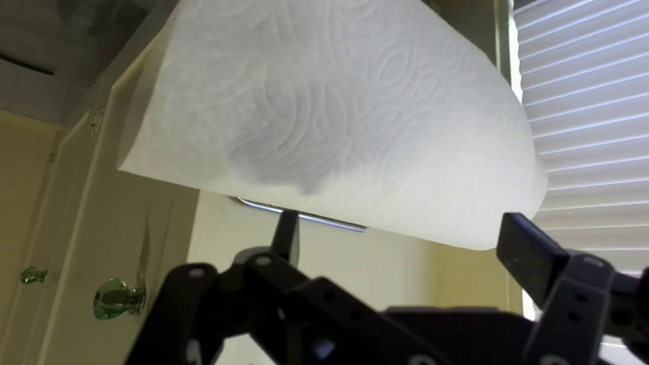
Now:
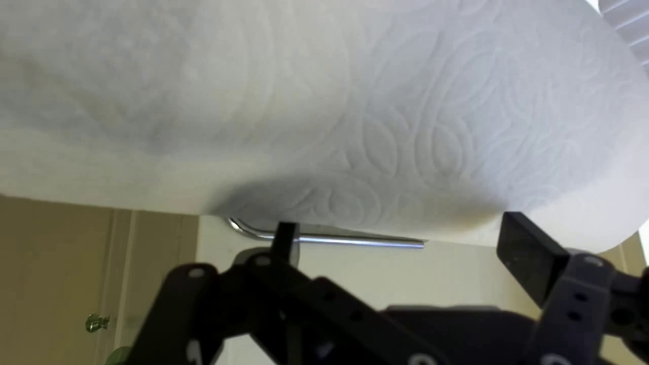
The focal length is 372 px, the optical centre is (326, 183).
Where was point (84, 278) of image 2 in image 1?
[7, 233]
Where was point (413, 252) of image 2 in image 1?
[357, 235]
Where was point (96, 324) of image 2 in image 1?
[32, 276]
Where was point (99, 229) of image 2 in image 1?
[30, 185]
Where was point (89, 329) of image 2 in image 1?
[24, 281]
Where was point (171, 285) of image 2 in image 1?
on the gripper
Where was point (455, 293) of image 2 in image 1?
[382, 272]
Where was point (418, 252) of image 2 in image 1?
[360, 235]
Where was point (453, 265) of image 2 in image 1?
[384, 250]
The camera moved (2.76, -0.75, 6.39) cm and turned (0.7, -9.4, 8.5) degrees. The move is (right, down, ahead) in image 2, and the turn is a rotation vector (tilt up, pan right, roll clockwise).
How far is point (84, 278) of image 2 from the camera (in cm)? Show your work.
In image 1: (7, 233)
Lens distortion: small
Without the rotation = (7, 233) rotated by (-0.7, 9.4, -8.5) degrees = (109, 269)
Parallax in x = 109 - 84 = 25 px
Pixels from centre = 109 - 326 = -217 px
Depth = (focal length · move right - pixels from centre · move ahead) / parallax = (372 · 2.76 - (-217) · 6.39) / 25 = (1026.72 - (-1386.63)) / 25 = 2413.35 / 25 = 96.5 cm
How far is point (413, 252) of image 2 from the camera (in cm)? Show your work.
In image 1: (357, 235)
Lens distortion: small
Without the rotation = (357, 235) rotated by (-0.7, 9.4, -8.5) degrees = (428, 231)
Parallax in y = 231 - 252 = -21 px
Pixels from centre = 231 - 183 = 48 px
Depth = (focal length · move down - pixels from centre · move ahead) / parallax = (372 · (-0.75) - 48 · 6.39) / (-21) = (-279 - 306.72) / (-21) = -585.72 / (-21) = 27.9 cm
